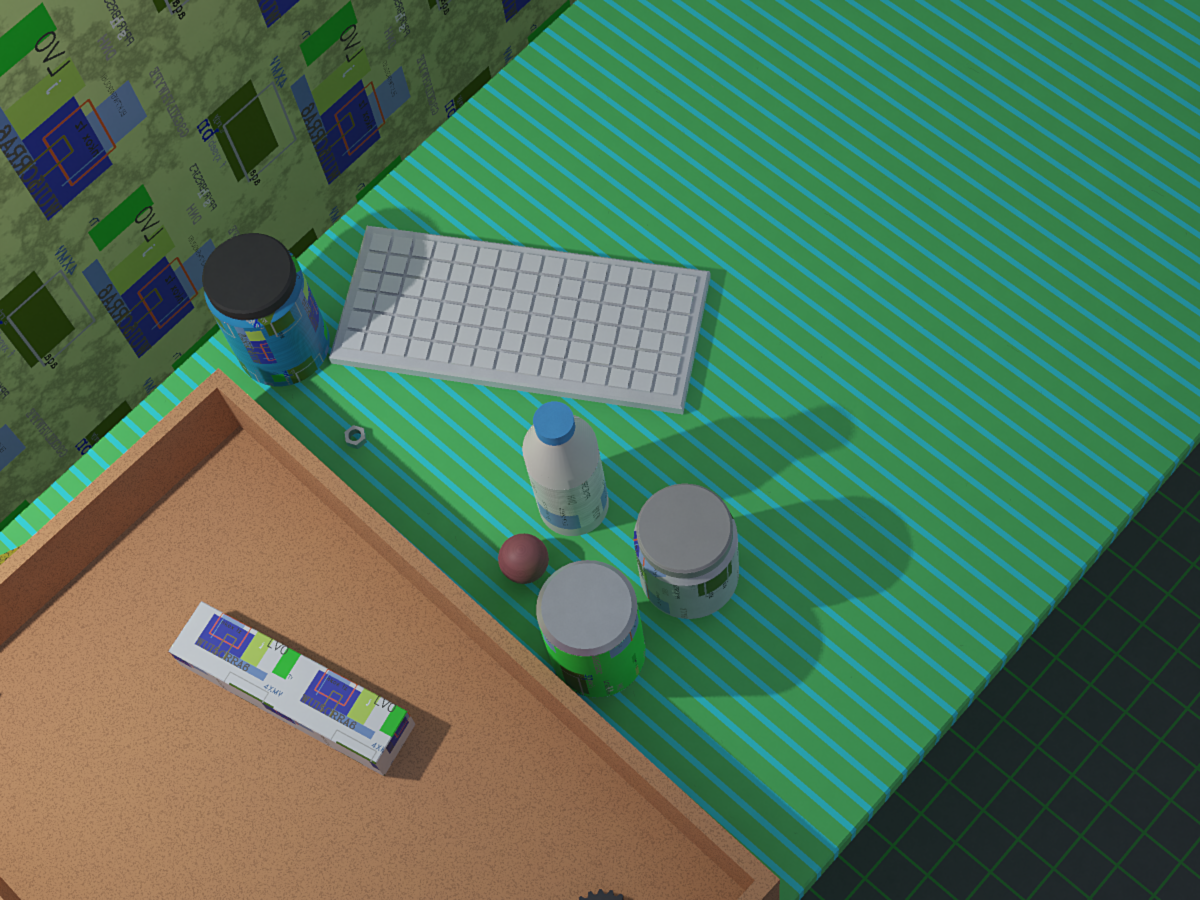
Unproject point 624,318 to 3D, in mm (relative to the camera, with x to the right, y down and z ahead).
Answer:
(20, -109, 1595)

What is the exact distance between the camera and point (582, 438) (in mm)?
1428

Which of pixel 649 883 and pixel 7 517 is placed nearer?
pixel 649 883

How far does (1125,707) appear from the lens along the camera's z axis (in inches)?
80.74

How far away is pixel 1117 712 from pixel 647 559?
32.96 inches

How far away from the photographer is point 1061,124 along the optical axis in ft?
5.44

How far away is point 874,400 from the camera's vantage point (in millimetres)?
1564

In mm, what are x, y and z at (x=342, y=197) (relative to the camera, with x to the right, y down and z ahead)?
(-309, -303, 2298)

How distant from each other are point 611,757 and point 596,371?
334mm

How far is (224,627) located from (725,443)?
1.392 feet

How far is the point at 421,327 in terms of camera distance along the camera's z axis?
63.25 inches

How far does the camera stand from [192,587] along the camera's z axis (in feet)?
5.05

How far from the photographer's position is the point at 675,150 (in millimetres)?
1678

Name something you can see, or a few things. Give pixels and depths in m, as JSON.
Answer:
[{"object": "nut", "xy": [355, 431], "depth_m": 1.586}, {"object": "bottle", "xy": [565, 470], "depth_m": 1.429}]

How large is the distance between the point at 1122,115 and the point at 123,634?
947 mm

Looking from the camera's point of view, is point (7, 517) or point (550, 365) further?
point (7, 517)

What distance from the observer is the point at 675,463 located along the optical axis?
1555mm

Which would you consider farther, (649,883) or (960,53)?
(960,53)
